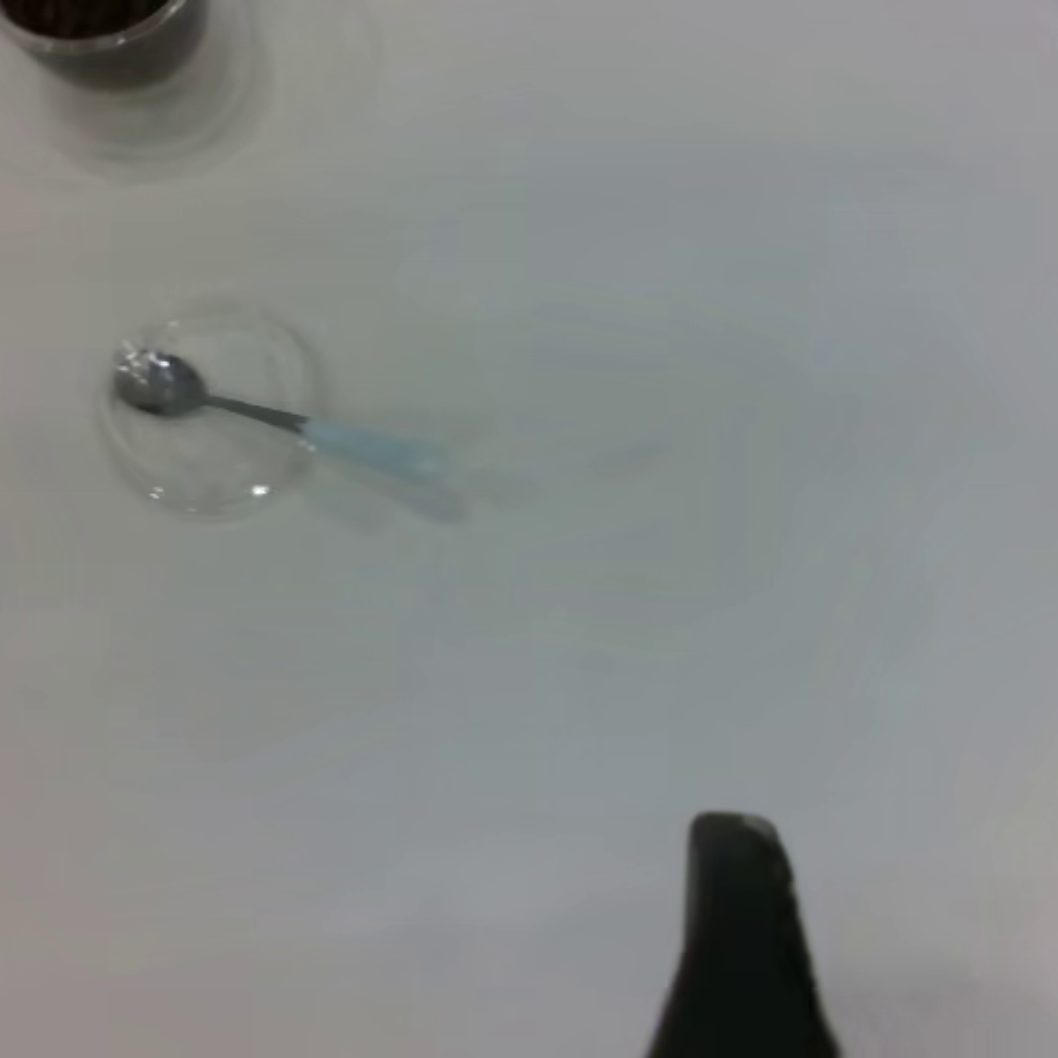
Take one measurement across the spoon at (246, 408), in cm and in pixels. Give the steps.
True size ≈ 13.3 cm
Edge pixels: (115, 371), (446, 465)
Size in the image = √((446 − 115)² + (465 − 371)²) = 344 px
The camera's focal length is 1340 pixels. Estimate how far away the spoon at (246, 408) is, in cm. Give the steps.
Distance = focal length × true size ÷ size in the image = 1340 × 13.3 ÷ 344 = 51.8 cm
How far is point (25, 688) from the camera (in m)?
0.487
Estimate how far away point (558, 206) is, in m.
0.541
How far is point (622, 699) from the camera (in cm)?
47.4
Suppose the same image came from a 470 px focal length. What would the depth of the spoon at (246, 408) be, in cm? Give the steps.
Distance = focal length × true size ÷ size in the image = 470 × 13.3 ÷ 344 = 18.2 cm
